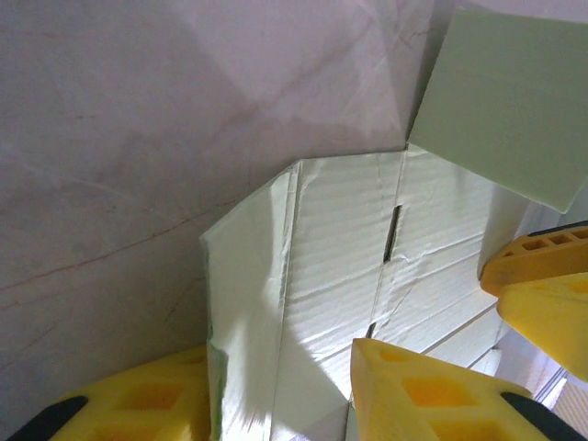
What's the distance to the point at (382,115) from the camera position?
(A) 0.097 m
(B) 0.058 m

(A) 0.097 m

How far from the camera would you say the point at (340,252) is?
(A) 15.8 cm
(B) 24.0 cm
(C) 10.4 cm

(C) 10.4 cm

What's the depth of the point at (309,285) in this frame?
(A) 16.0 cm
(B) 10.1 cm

(B) 10.1 cm

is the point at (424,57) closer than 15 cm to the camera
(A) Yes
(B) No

(A) Yes

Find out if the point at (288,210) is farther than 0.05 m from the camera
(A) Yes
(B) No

(A) Yes

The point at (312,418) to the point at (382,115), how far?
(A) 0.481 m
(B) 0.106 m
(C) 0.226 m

(B) 0.106 m

